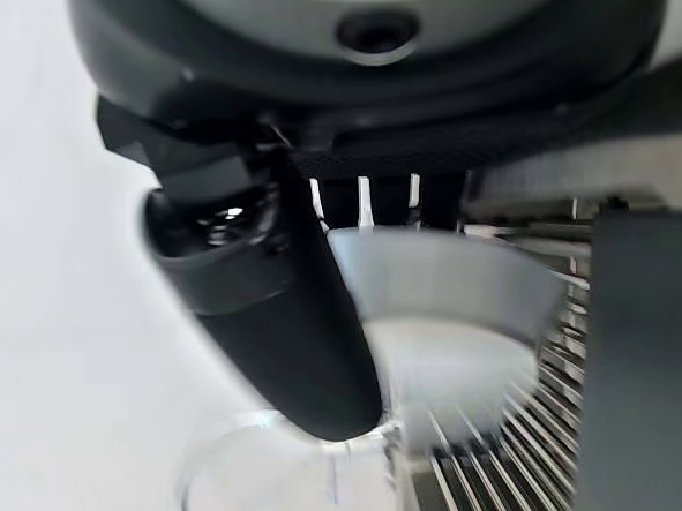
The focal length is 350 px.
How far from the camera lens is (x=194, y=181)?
0.05 m

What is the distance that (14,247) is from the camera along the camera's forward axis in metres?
0.50

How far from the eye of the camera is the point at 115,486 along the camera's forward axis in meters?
0.54

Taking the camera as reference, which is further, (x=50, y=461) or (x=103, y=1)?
(x=50, y=461)

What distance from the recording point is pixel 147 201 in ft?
0.19

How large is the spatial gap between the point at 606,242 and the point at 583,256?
3.6cm

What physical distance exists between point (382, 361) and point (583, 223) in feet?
0.21

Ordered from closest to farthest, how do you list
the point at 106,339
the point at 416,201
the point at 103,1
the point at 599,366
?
the point at 103,1, the point at 599,366, the point at 416,201, the point at 106,339

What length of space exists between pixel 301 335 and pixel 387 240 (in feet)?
0.14

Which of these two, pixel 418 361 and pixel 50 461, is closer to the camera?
pixel 418 361

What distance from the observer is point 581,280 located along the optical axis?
0.313 feet

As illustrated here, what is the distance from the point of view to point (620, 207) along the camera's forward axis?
0.194ft

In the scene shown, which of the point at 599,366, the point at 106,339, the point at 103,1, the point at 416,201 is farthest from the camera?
the point at 106,339

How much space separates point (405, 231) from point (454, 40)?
5.5 cm

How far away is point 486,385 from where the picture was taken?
11.7 centimetres

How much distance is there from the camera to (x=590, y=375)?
6.3cm

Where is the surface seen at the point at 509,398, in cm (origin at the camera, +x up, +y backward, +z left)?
(-5.0, -12.0, -5.9)

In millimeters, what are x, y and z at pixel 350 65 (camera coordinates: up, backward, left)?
(26, -49, -1)

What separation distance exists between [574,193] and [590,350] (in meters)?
0.03

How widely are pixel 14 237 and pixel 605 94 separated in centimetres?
67.8

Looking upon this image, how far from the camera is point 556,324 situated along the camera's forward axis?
9.9 cm

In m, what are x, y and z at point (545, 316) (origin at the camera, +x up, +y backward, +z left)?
(-0.017, -0.097, -0.058)

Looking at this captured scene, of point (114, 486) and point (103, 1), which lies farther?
point (114, 486)
